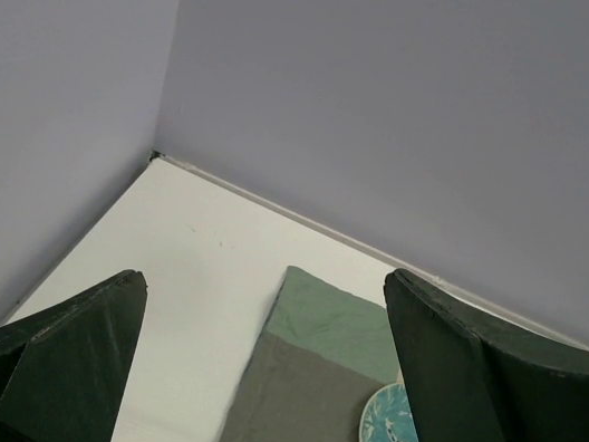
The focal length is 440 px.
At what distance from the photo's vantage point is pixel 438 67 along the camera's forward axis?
2.112 feet

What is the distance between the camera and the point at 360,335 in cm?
68.0

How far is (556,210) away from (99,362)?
0.800 metres

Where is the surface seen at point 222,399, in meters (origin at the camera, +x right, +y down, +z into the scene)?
(-0.089, 0.221, 0.533)

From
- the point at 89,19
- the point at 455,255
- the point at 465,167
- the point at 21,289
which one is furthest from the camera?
the point at 455,255

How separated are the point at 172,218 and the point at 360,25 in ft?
1.362

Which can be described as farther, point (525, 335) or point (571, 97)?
point (571, 97)

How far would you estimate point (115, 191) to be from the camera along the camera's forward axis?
29.40 inches

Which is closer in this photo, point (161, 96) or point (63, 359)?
point (63, 359)

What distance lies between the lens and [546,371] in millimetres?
62

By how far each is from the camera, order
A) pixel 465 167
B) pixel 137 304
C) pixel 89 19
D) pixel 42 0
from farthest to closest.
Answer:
1. pixel 465 167
2. pixel 89 19
3. pixel 42 0
4. pixel 137 304

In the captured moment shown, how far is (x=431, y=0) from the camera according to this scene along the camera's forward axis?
1.950 feet

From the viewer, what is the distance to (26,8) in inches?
14.67

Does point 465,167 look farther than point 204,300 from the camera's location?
Yes

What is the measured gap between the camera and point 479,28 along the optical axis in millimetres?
602

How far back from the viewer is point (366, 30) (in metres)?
0.635

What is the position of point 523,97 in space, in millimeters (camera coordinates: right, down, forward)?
(334, -179, 643)

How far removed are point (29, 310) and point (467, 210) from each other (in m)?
0.694

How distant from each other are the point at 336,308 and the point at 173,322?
0.853ft

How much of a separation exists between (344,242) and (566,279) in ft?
1.374

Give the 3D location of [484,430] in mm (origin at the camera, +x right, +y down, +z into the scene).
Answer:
(35, 39, 80)

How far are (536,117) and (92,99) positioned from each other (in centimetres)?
62.5

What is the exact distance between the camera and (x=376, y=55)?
0.652 meters
